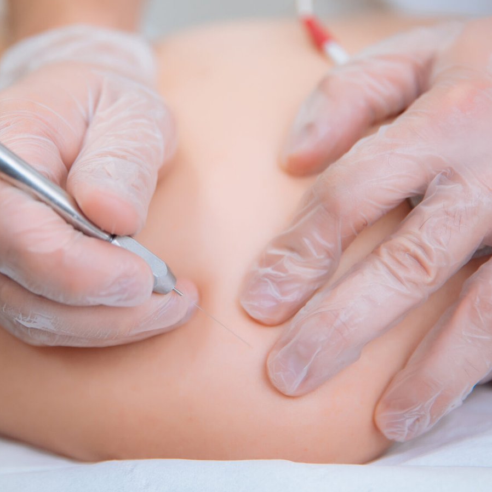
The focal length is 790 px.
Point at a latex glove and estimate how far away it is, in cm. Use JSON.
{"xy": [81, 153], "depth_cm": 26.3}
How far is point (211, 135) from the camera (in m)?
0.30
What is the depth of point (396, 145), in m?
0.26
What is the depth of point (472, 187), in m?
0.25
